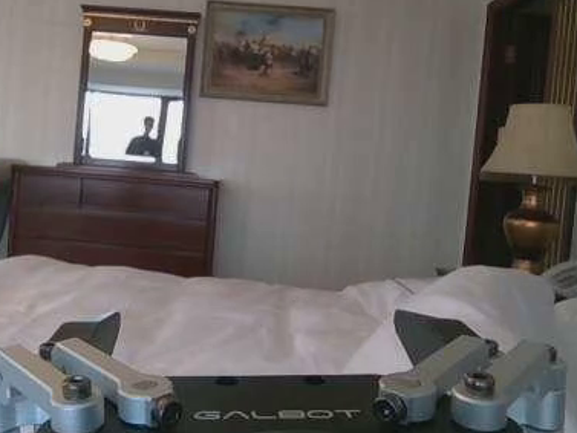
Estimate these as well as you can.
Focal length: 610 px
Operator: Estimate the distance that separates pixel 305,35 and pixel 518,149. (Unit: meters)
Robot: 1.7
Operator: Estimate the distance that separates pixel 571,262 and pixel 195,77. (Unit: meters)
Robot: 2.4
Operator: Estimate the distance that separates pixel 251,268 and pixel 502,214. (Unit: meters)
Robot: 1.6
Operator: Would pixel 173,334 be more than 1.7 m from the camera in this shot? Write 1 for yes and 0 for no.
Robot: 0
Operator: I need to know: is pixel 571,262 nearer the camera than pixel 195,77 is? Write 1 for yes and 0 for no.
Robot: 1
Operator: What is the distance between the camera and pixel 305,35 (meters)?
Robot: 3.8
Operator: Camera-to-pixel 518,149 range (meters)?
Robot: 2.5
